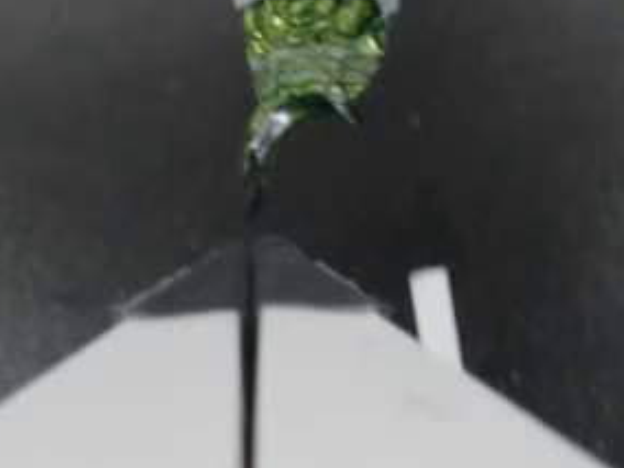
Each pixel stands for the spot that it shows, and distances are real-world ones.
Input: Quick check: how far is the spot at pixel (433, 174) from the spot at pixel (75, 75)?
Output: Approximately 11.5 centimetres.
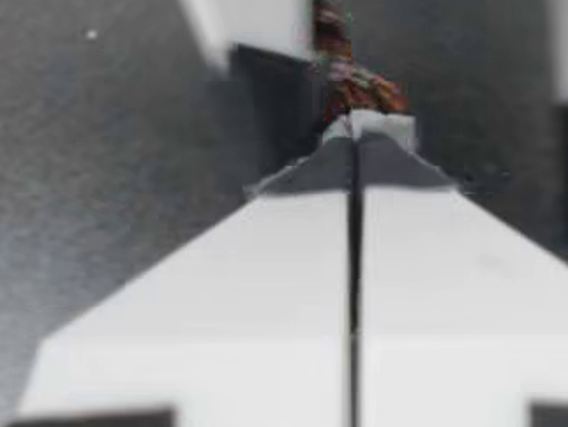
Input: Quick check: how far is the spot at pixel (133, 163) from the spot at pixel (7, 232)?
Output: Approximately 4.6 centimetres.
